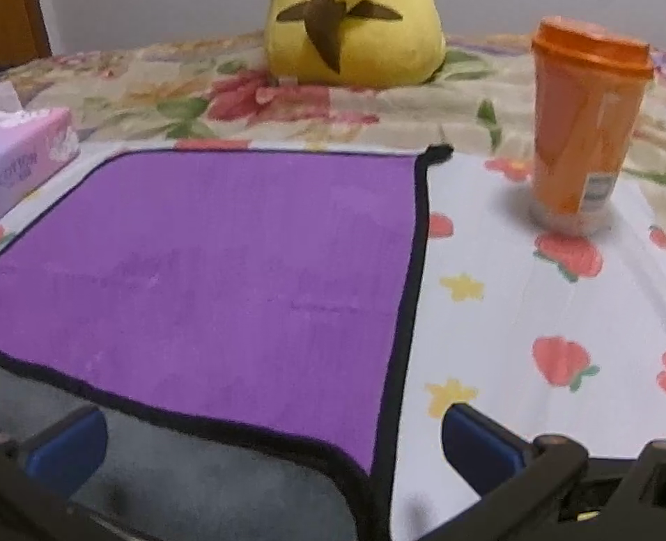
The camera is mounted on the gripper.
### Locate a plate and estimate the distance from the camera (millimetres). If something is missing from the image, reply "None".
None

### Range to the orange lidded cup? If something is missing from the image, reply "None".
275 mm

### Would you say the point at x=508, y=537 lies more than 40 mm from where the camera is? (yes/no)
Yes

### Estimate how far from the lens the point at x=380, y=170 is.
395 mm

